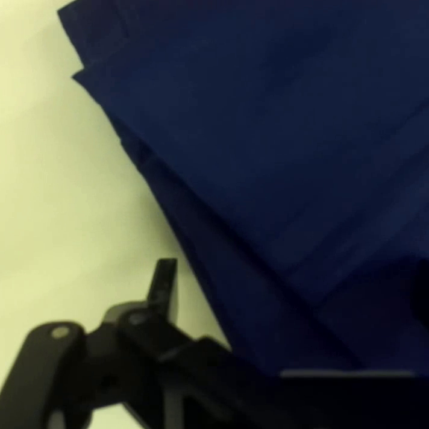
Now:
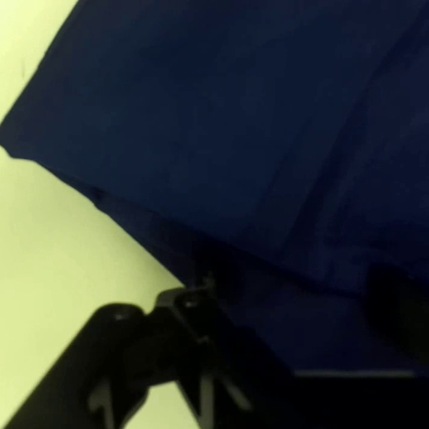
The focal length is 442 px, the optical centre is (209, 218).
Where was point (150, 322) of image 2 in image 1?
on the gripper
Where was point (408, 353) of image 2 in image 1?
on the gripper
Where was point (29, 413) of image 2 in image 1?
on the gripper
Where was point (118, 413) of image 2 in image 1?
on the gripper
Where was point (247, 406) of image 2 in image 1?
on the gripper
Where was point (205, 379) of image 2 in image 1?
on the gripper
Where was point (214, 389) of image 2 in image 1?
on the gripper
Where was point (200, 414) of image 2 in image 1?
on the gripper
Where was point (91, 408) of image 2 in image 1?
on the gripper
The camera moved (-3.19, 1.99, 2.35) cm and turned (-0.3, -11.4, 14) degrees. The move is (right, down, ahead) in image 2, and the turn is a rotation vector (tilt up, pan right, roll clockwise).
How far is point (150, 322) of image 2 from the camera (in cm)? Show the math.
In image 1: it moves with the camera, so can't triangulate
Depth by eye ≈ 12.1 cm
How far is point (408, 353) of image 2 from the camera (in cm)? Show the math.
In image 1: it moves with the camera, so can't triangulate
Depth by eye ≈ 13.7 cm
